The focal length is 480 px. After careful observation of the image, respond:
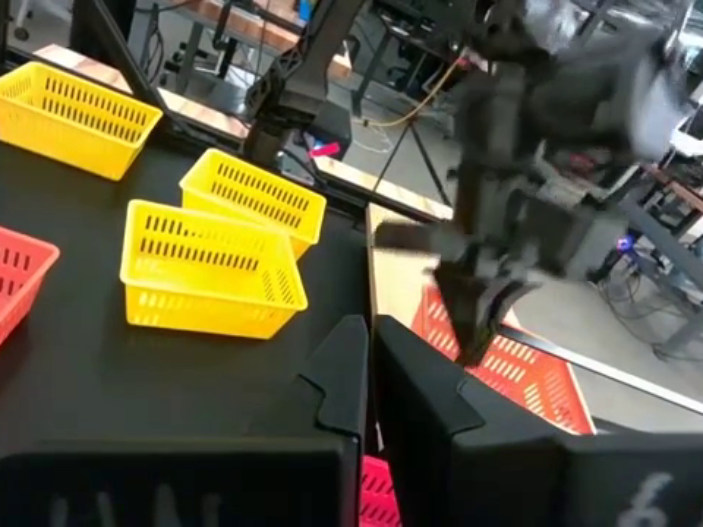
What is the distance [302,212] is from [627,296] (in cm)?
331.3

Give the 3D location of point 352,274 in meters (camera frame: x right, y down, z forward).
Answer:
(0.000, 0.013, 0.587)

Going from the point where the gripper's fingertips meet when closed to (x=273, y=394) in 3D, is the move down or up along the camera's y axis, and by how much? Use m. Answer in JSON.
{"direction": "down", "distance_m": 0.088}

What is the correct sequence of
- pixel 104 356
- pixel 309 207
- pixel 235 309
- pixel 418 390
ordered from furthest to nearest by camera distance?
pixel 309 207 → pixel 235 309 → pixel 104 356 → pixel 418 390

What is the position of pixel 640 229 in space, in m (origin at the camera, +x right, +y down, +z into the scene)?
(1.877, -0.224, 3.183)

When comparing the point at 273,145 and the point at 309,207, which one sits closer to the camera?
the point at 309,207

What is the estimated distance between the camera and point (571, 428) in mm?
401

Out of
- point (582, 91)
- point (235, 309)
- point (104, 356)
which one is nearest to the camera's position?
point (582, 91)

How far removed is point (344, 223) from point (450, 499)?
626 millimetres

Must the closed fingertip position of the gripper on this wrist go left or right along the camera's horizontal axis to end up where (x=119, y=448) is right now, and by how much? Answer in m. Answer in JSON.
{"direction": "left", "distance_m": 0.023}

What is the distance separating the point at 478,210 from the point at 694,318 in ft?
10.069

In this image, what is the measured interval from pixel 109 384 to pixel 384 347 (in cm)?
30.7

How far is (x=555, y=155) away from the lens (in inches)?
12.36

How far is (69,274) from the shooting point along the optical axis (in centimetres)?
39.1

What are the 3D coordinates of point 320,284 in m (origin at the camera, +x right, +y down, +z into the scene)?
(-0.036, 0.024, 0.540)

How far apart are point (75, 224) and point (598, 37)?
445 millimetres

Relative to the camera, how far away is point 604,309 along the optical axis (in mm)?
3071

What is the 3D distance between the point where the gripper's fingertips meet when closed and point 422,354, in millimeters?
25

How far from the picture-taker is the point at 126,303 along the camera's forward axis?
14.12 inches

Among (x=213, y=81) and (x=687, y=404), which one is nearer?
(x=687, y=404)

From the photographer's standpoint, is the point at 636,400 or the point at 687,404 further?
the point at 636,400

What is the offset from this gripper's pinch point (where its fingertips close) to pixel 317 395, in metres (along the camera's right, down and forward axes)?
(-0.011, 0.000, -0.041)

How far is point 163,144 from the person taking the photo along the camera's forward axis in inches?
24.89

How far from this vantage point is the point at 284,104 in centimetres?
60.6

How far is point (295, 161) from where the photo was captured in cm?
71.3

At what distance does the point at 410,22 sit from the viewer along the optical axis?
357.0 cm

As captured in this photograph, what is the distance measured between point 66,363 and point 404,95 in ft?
14.127
